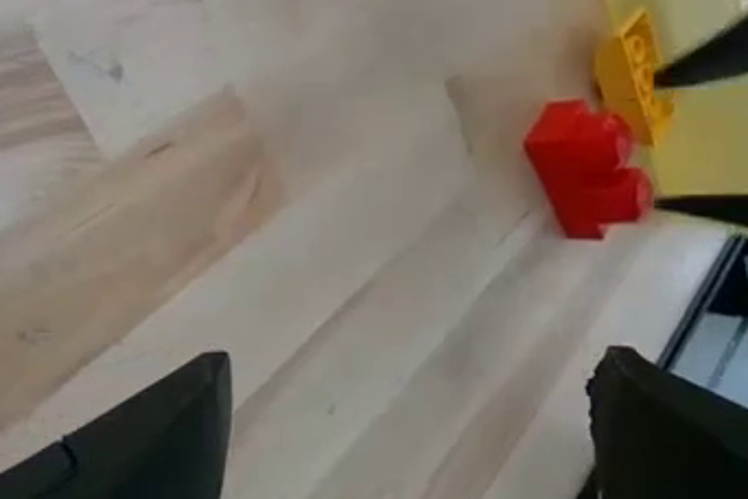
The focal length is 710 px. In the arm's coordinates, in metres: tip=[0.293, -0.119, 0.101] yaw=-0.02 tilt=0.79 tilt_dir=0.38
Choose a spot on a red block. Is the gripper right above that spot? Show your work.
Red block: pixel (580, 145)
Spot straight below the gripper: (96, 301)
Error right in the picture ≈ 0.212 m
Error up in the picture ≈ 0.052 m
Picture right, in the arm's axes = (cos(yaw), sin(yaw)) = (cos(-0.02), sin(-0.02)) = (1.000, -0.020)
Picture up, in the arm's axes = (-sin(yaw), cos(yaw)) = (0.020, 1.000)
Move = error right × picture right + error up × picture up = 0.212 × (1.000, -0.020) + 0.052 × (0.020, 1.000) = (0.213, 0.048) m
New position = tip + move = (0.293, -0.119) + (0.213, 0.048) = (0.506, -0.071) m
Length of the move = √(0.213² + 0.048²) = 0.218 m
Lined up (within 0.02 m)? 0.218 ≥ 0.02, so no
